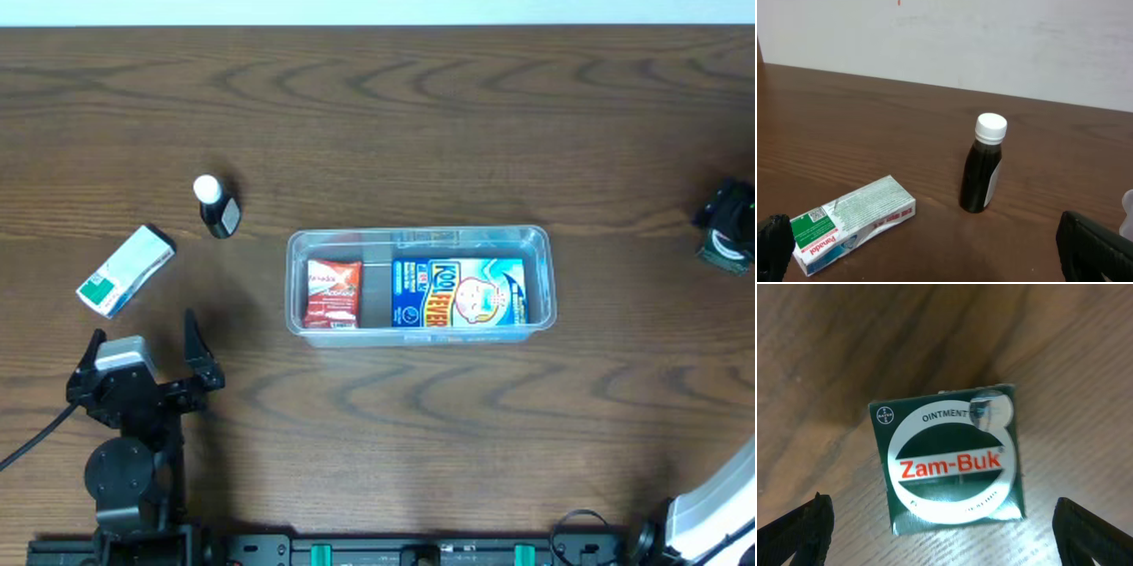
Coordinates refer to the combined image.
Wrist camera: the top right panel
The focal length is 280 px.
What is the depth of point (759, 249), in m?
0.077
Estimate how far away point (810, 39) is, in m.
0.637
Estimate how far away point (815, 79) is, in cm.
63.1
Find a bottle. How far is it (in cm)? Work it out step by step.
Location: (982, 172)
Edge pixels: (966, 160), (998, 166)
Size in pixels = sqrt((998 - 966)^2 + (166 - 160)^2) = 33 px
Real size ≈ 3.3 cm
Depth = focal length * real size / size in pixels = 280 * 3.3 / 33 = 28.0 cm
